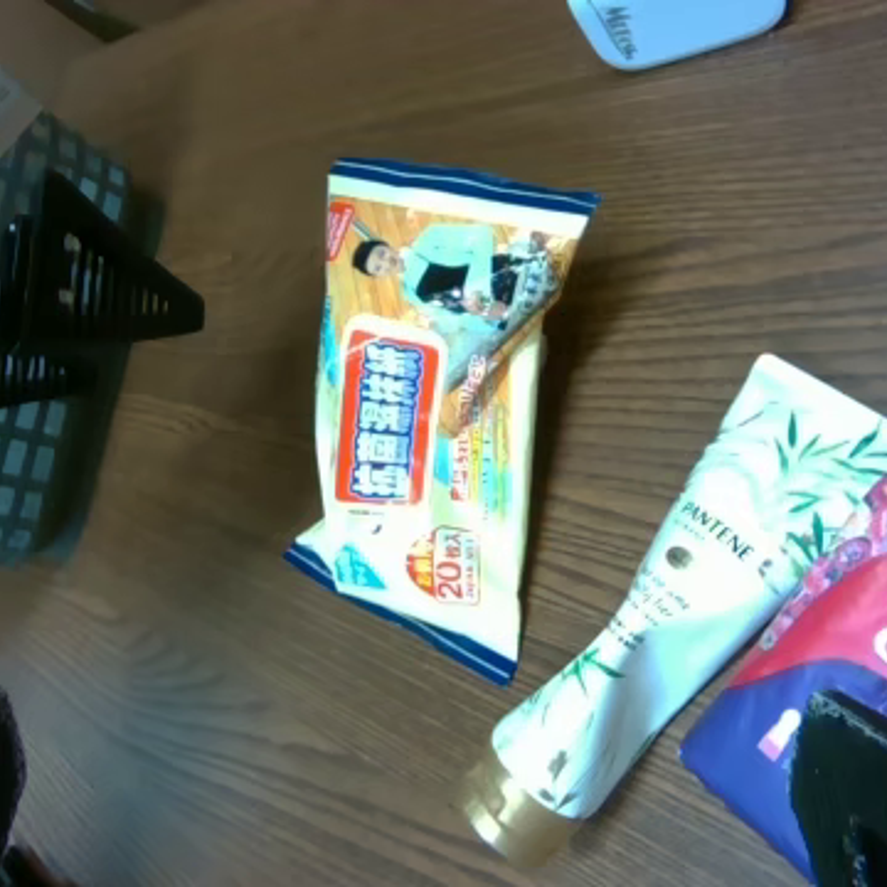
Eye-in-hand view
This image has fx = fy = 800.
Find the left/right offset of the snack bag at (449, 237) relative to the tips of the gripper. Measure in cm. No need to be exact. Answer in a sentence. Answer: I need to move sideways to line up with the snack bag at (449, 237), and the move is 2cm right.
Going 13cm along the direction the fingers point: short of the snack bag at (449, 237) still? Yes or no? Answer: Yes
